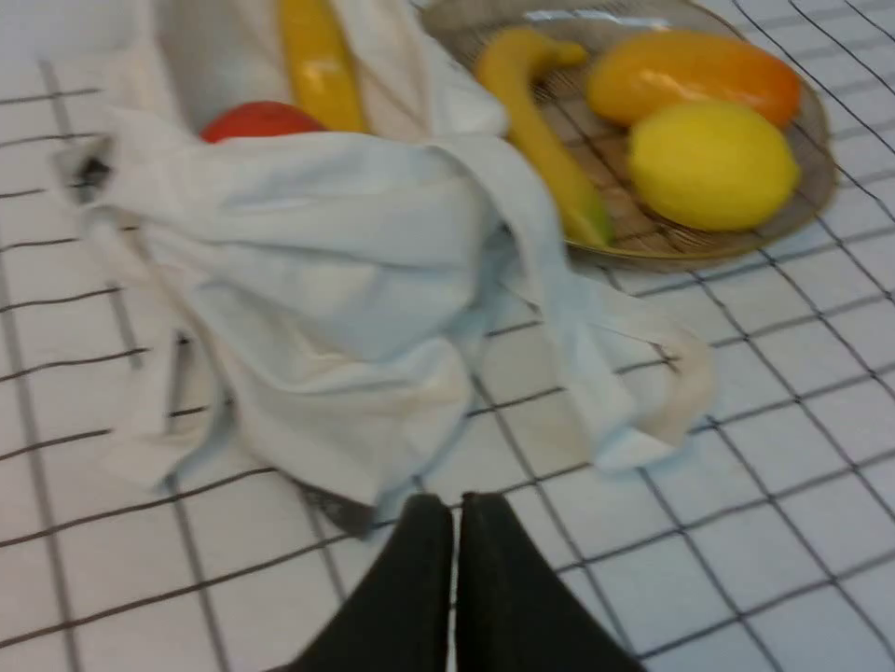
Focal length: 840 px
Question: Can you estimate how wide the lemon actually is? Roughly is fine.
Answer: 3 inches

